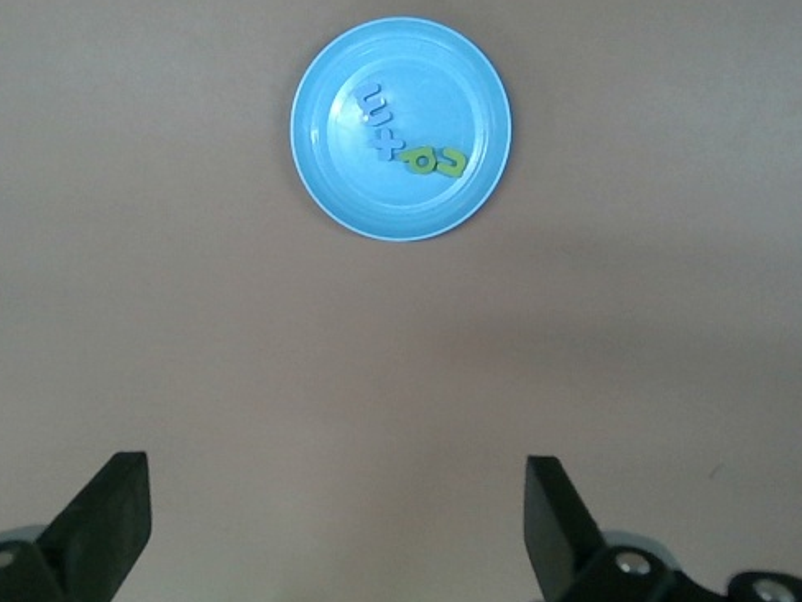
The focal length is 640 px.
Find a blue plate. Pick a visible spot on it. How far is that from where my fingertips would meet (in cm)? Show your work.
Where the fingertips would meet: at (336, 491), depth ≈ 16.4 cm
Blue plate: at (401, 111), depth ≈ 59.0 cm
Forward = object depth - fingertip depth = 59.0 - 16.4 = 42.6 cm
Right of the fingertips ≈ 3.4 cm
Down from the fingertips ≈ -19.1 cm
Straight-line distance = √(forward² + right² + down²) = √(42.6² + 3.4² + (-19.1)²) = 46.8 cm
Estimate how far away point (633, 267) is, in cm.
61.1
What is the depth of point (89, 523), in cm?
12.0
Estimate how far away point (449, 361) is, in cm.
63.2
